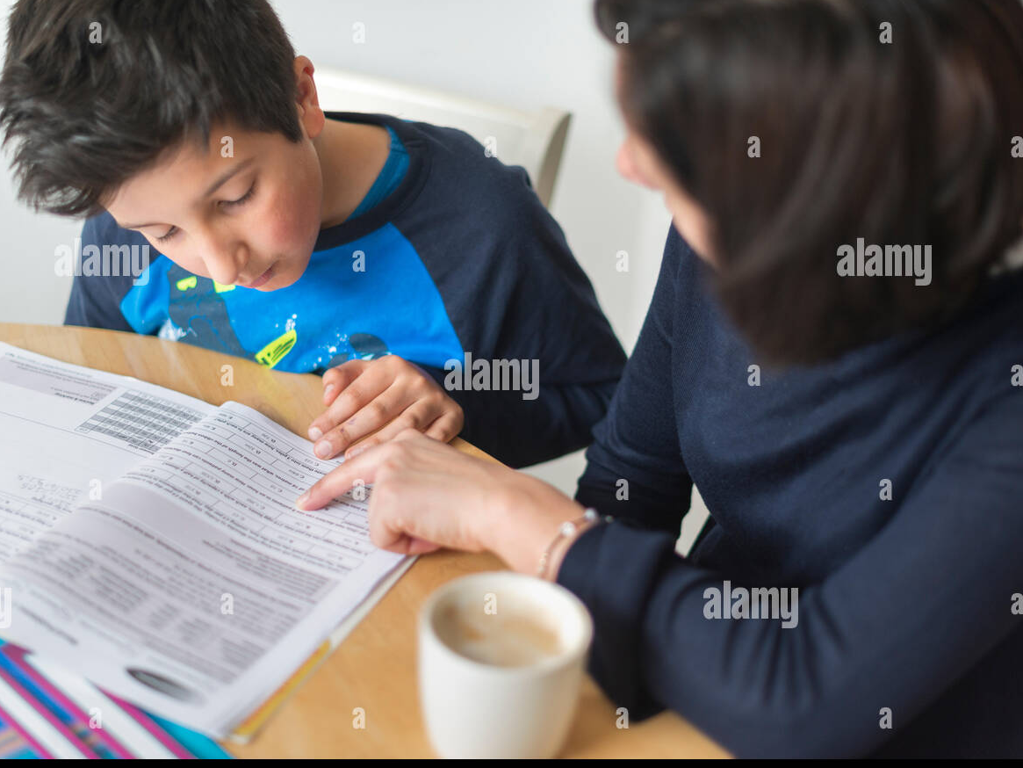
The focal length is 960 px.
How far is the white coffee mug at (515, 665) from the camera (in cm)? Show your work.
Edge pixels: (504, 572), (504, 759)
Physical span ≈ 9.9 cm
Apparent span = 759 - 572 = 187 px
Distance from the camera = focal length · physical span / apparent span = 960 · 9.9 / 187 = 50.8 cm
